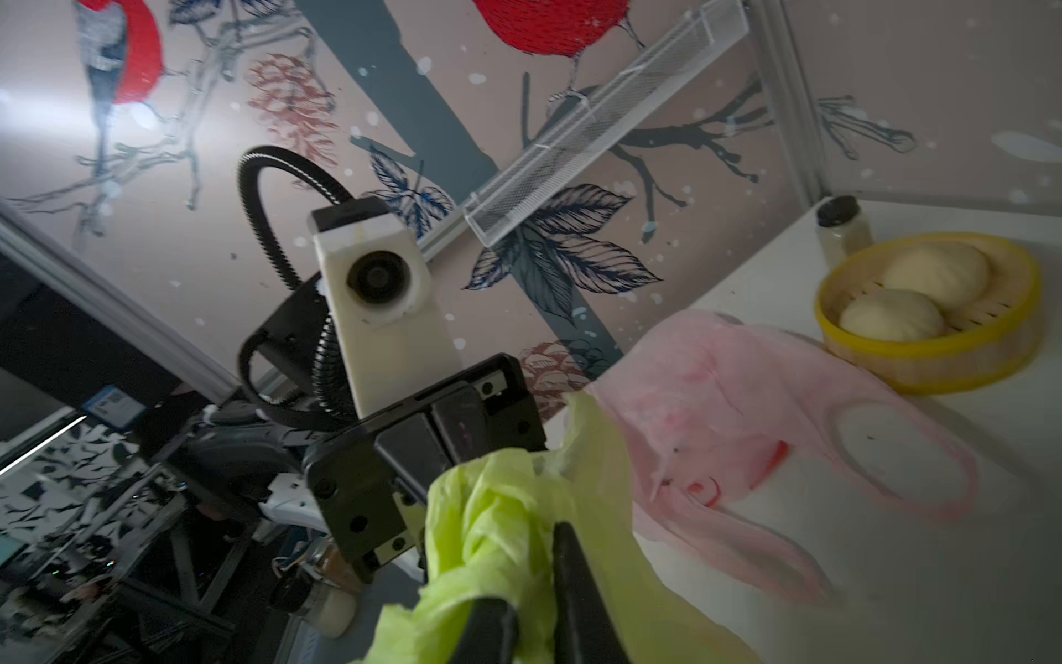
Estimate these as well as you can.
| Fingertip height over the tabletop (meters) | 0.34 |
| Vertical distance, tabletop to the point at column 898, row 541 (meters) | 0.00 |
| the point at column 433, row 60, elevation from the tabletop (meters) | 0.53 |
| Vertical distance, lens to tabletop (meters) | 0.42 |
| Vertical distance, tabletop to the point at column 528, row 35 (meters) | 0.48 |
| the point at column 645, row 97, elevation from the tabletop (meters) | 0.32 |
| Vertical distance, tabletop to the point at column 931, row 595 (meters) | 0.00 |
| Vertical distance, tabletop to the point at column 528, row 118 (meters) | 0.40 |
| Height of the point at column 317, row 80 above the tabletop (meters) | 0.60 |
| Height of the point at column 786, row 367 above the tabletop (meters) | 0.02 |
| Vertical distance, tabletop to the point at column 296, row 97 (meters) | 0.61 |
